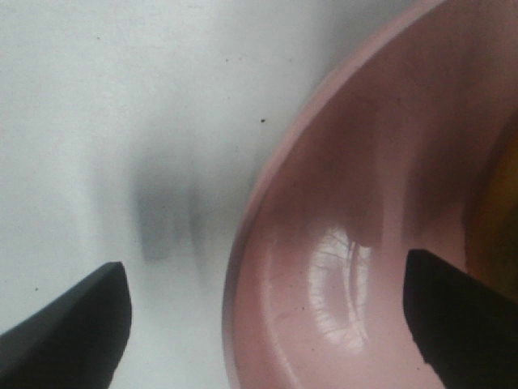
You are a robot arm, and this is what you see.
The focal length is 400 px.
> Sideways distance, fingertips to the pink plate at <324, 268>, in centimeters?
2.2 cm right
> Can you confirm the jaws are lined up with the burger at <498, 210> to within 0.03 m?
no
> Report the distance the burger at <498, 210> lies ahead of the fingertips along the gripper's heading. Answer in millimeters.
roughly 11 mm
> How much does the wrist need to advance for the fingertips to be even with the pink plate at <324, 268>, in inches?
roughly 0.6 in
